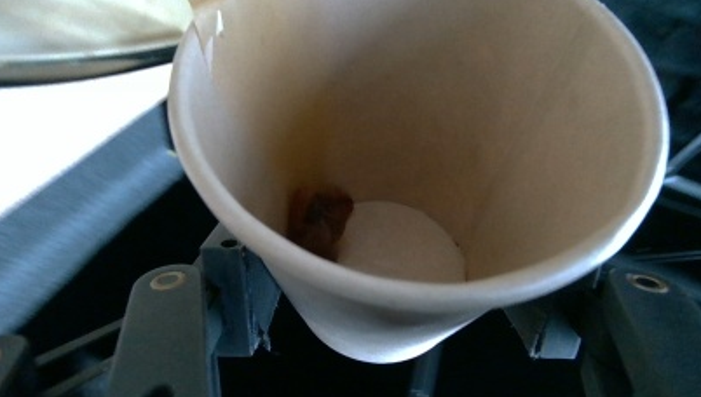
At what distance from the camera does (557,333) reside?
0.08 meters

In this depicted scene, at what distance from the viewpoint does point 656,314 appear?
0.06 meters

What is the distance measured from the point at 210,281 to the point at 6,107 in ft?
0.61

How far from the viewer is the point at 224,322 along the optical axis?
0.08m

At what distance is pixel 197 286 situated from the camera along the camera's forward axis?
6.8 cm

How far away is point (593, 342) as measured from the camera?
0.07 metres

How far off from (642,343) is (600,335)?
15 mm

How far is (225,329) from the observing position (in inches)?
3.12

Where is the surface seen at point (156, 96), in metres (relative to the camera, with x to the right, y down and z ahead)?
(-0.143, -0.075, 0.277)

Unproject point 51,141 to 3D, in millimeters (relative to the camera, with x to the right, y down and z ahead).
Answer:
(-169, -32, 213)

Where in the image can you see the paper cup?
(401, 147)

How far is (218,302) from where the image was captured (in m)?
0.08

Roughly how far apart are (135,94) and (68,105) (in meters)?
0.05

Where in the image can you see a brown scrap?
[319,215]

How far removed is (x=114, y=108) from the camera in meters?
0.25
